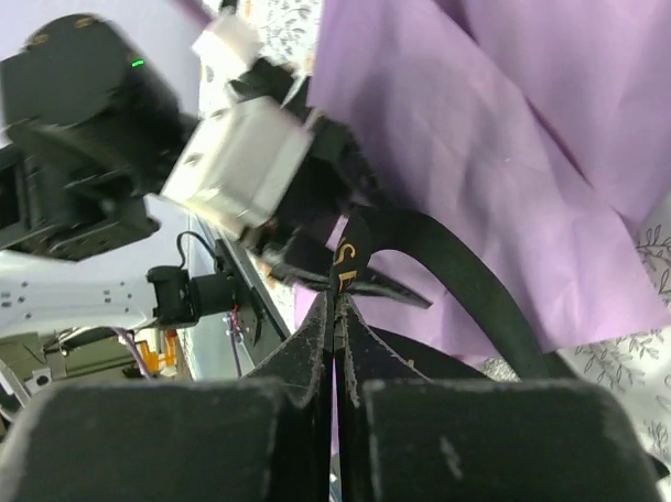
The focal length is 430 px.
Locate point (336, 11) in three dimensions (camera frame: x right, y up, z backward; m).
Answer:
(0.001, 0.148, -0.264)

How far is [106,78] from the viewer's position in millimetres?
182

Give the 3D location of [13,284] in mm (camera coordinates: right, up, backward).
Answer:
(-330, -34, -441)

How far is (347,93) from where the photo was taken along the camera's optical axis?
27.2cm

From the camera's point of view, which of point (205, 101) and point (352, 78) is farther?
point (205, 101)

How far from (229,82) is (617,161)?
16.3 cm

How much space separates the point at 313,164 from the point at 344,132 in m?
0.022

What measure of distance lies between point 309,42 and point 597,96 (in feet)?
0.932

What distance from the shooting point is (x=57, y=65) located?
0.611ft

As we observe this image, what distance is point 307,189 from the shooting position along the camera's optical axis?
21.7 cm

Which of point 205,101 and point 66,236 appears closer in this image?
point 66,236

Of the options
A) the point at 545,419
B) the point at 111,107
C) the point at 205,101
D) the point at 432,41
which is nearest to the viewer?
the point at 545,419

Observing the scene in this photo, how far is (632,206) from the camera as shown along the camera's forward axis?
18.1 centimetres

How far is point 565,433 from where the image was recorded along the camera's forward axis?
31 mm

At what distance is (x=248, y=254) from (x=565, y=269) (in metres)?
0.478

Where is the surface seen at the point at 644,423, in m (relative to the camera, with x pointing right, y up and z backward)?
(0.138, -0.077, -0.190)

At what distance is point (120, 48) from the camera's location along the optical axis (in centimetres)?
18.5

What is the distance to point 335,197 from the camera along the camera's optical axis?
237mm

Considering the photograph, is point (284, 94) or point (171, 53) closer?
point (284, 94)

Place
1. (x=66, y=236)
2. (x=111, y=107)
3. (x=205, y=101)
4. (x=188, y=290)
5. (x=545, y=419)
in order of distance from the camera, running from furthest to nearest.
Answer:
(x=205, y=101)
(x=188, y=290)
(x=66, y=236)
(x=111, y=107)
(x=545, y=419)

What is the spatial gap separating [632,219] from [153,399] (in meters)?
0.207

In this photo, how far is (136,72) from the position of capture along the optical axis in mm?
189

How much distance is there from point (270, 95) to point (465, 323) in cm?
18.4
